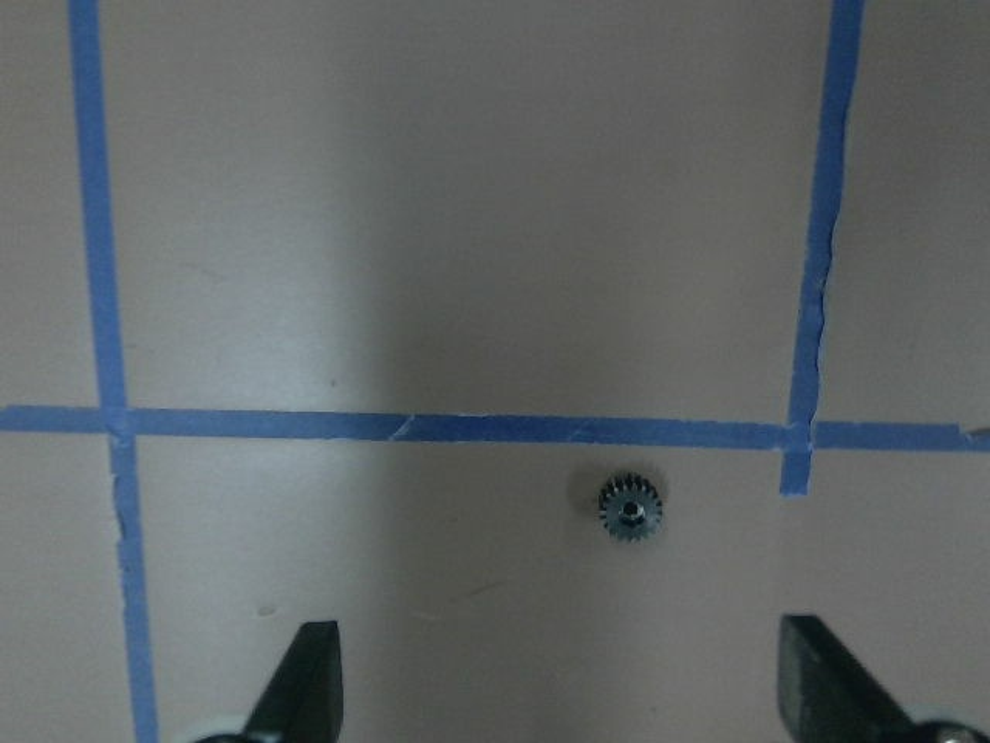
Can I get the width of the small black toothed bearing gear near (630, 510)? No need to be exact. 2 cm
